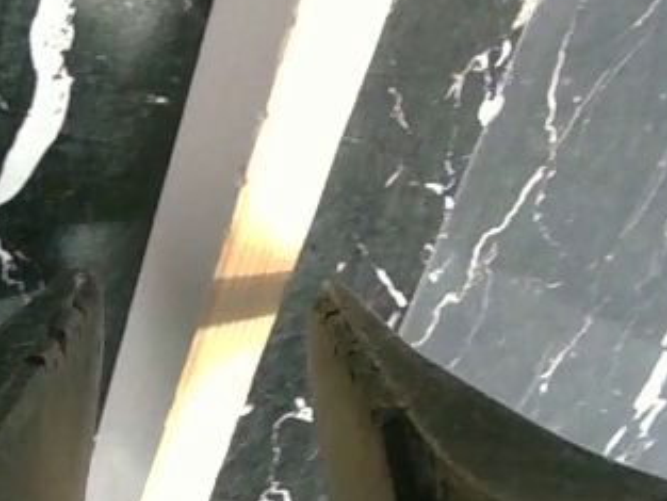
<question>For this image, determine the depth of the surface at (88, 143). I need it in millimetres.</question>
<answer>Roughly 137mm.</answer>
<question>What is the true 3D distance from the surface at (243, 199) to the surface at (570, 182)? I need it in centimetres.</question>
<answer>Roughly 9.8cm.</answer>
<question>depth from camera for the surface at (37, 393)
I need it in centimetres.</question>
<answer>Roughly 9.6cm.</answer>
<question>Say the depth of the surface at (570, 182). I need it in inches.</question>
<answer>Roughly 8.5in.</answer>
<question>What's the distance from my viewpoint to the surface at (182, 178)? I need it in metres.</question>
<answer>Roughly 0.149m.</answer>
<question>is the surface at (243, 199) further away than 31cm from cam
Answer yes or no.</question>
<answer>No.</answer>
